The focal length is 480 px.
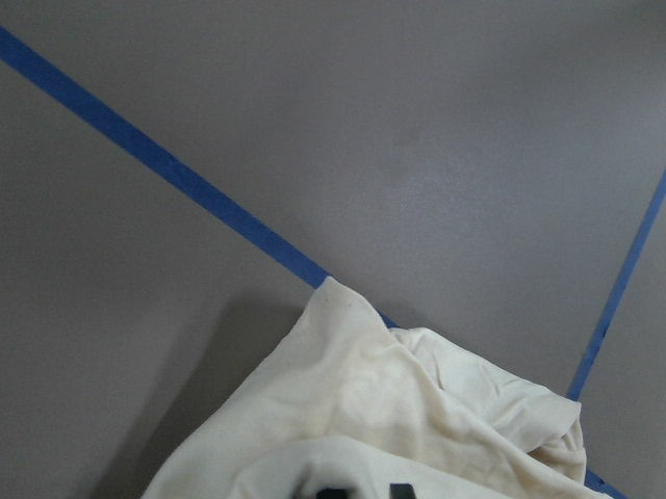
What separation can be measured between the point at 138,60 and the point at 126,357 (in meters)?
0.117

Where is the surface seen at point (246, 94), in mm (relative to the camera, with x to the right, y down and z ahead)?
(-38, -69, 210)

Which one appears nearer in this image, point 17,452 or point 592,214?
point 17,452

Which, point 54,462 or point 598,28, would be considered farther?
point 598,28

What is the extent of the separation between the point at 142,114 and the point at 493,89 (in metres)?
0.184

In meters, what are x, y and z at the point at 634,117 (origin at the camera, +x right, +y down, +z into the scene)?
(0.197, -0.088, 0.315)

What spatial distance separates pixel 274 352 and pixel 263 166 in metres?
0.081

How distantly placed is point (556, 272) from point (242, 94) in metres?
0.201

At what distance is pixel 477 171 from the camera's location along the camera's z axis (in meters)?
0.261

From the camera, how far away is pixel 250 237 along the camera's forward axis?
0.210m

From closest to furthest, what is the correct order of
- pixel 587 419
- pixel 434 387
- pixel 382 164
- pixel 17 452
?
pixel 17 452, pixel 434 387, pixel 382 164, pixel 587 419

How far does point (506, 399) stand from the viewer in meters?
0.246

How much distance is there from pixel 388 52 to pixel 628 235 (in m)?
0.197

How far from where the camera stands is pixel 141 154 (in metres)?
0.192

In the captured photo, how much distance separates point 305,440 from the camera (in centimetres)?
18.8

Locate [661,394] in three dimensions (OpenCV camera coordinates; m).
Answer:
(0.217, 0.094, 0.319)

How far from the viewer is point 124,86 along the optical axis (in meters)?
0.190

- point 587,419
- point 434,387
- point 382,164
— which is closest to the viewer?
point 434,387

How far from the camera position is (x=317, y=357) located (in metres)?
0.196

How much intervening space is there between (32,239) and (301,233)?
104mm

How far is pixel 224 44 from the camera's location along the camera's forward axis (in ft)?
0.678

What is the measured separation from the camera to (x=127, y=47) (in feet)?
0.627
